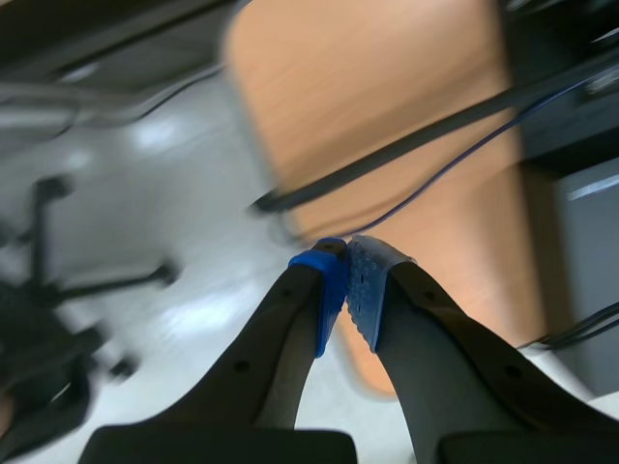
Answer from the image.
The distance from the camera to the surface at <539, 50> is 344 mm.
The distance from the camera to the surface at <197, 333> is 1261 mm.
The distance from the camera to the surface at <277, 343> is 74 mm.
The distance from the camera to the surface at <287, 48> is 342 mm.
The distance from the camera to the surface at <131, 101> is 1026 mm.
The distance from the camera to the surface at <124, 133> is 1054 mm.
